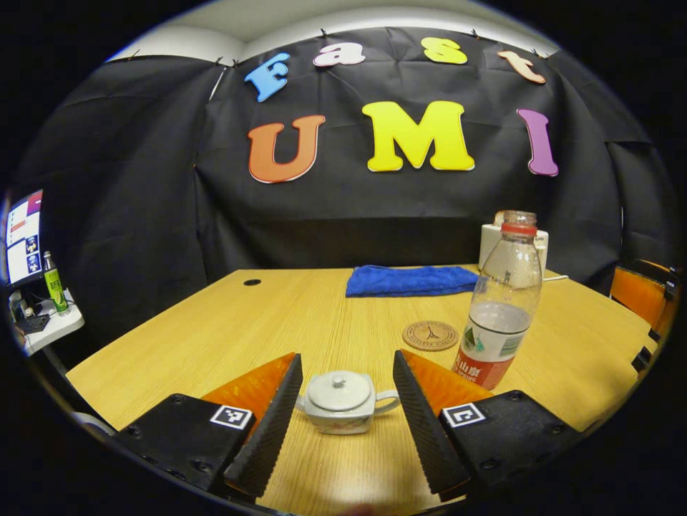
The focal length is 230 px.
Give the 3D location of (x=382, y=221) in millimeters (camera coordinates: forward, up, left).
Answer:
(664, 125, -115)

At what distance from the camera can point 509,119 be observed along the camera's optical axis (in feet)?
1.55

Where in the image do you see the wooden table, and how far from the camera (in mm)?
(217, 336), 328 mm

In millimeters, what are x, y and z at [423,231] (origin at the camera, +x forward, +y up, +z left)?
(644, 89, -236)

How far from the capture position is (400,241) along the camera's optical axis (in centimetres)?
66.8

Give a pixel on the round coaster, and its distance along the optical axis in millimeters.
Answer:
(431,335), 314 millimeters

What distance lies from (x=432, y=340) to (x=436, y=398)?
247 millimetres

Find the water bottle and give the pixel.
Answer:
(502,305)

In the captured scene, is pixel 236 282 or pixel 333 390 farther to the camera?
pixel 236 282

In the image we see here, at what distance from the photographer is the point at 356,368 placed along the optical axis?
0.843 ft

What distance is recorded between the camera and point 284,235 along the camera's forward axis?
74.7 centimetres

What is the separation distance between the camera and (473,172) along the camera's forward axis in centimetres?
56.4

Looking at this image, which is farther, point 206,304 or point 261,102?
point 261,102

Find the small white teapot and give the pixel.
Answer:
[343, 403]

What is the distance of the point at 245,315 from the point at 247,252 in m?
0.45

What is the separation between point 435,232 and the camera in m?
0.64

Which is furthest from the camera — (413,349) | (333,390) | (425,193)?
(425,193)

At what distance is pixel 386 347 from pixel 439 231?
0.47 m

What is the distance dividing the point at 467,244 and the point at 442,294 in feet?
0.87

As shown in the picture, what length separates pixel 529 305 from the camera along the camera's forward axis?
134mm

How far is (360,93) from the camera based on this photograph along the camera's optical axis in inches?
23.74
